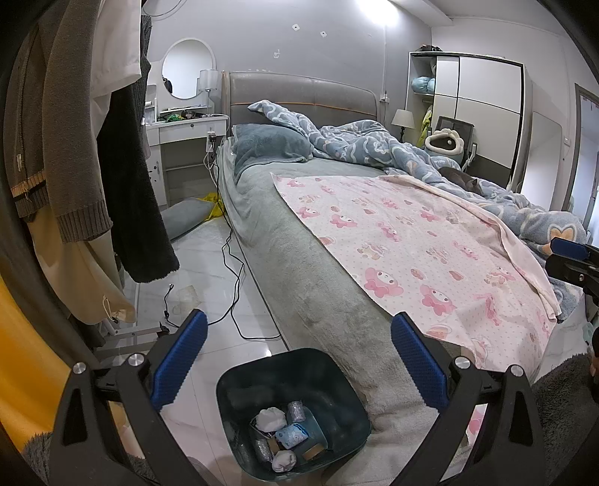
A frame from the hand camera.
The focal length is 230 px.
distance camera the point at (121, 112)
about 31.8 centimeters

Between the point at (352, 268) and the point at (391, 110), which is nearer the lens?
the point at (352, 268)

Looking at this photo, what's the depth of the point at (361, 341)?
about 30.8 centimeters

Give the depth of the point at (150, 174) relative to the camera.
about 128.7 centimeters

